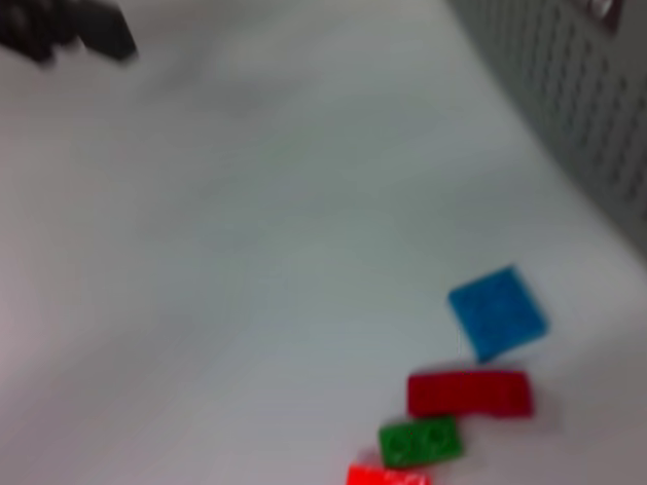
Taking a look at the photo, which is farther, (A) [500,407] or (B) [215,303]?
(B) [215,303]

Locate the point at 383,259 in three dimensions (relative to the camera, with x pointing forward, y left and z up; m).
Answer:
(0.301, -0.029, -0.008)

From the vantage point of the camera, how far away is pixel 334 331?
11.37 inches

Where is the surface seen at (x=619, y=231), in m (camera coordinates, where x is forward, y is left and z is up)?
(0.279, -0.132, 0.005)

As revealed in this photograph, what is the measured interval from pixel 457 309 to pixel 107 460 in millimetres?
170

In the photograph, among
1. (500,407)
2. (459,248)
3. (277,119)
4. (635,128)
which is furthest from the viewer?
(277,119)

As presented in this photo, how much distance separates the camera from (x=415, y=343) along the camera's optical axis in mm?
278

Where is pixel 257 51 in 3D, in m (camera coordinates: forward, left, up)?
(0.381, 0.040, 0.116)

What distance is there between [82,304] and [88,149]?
3.99 inches

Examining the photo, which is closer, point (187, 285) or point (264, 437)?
point (264, 437)

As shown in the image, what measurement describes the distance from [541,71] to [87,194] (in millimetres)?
249

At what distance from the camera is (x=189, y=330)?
1.000 ft

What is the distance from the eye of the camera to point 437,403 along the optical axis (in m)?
0.254

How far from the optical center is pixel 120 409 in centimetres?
29.4

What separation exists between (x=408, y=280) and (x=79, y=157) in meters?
0.212

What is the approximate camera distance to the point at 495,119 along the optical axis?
0.324 meters

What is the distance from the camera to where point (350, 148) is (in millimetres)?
335

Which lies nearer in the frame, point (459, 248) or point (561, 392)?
point (561, 392)

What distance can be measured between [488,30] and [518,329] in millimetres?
139

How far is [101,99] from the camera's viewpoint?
0.391 m

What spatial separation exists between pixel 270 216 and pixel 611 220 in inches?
6.43

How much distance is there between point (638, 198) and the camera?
0.241 m

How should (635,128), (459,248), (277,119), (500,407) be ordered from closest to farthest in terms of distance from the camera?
(635,128)
(500,407)
(459,248)
(277,119)
